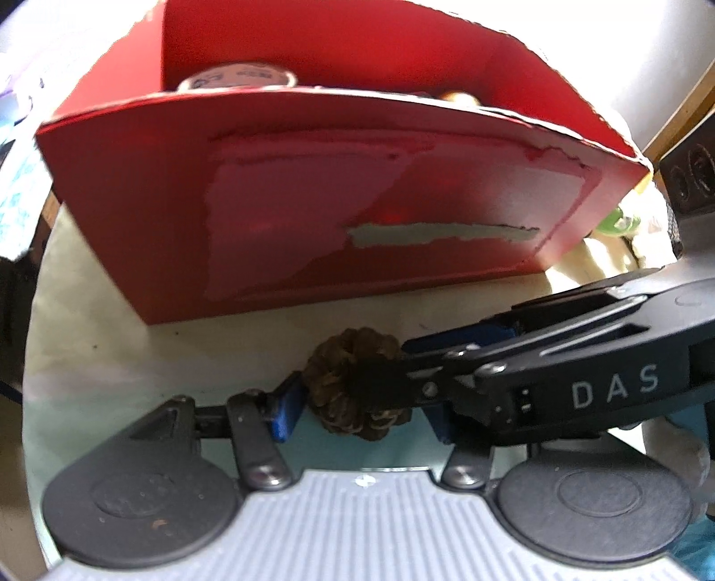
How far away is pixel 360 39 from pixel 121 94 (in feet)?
0.63

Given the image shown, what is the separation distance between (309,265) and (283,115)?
7.9 cm

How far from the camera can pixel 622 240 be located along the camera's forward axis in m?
0.32

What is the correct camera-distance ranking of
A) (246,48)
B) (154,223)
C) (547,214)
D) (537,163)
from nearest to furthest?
(154,223) → (537,163) → (547,214) → (246,48)

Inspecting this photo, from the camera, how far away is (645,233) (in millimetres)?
287

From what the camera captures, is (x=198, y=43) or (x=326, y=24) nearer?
(x=198, y=43)

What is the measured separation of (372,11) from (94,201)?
242 mm

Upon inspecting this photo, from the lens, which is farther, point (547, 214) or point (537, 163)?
point (547, 214)

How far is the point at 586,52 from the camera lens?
58.8cm

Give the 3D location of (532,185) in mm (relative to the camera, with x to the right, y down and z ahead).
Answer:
(76, -52, 135)

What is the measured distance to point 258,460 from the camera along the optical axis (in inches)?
2.54

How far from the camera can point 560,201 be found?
0.503ft

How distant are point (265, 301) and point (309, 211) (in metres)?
0.07

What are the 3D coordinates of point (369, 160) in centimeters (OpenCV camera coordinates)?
(0.1, -4.4, 10.2)

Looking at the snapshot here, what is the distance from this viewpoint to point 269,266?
14.1 centimetres

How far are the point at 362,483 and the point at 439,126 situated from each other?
100 mm

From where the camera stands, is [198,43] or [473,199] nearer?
[473,199]

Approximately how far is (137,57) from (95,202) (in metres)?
0.11

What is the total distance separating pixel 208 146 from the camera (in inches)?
3.11

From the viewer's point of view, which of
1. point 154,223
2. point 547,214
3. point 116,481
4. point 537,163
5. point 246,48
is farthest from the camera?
point 246,48

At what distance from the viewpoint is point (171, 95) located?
0.203ft

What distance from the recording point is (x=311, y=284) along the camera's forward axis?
0.17 metres

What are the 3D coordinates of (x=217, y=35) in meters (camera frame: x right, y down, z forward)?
(-0.112, -0.196, 0.173)
